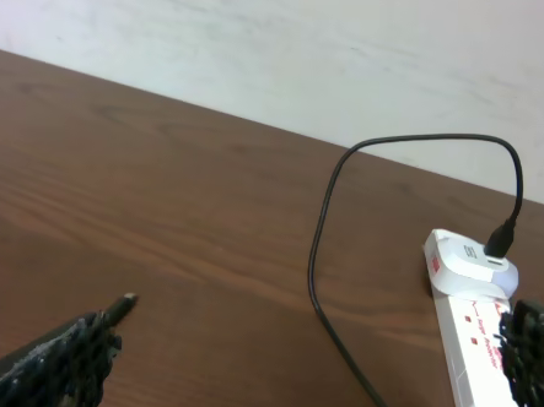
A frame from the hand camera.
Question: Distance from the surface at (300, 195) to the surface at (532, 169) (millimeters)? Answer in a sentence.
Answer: My estimate is 370 mm.

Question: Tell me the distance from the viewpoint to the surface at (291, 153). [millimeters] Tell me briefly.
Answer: About 551 mm.

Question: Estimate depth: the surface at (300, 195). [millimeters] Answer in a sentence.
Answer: The surface at (300, 195) sits about 466 mm away.

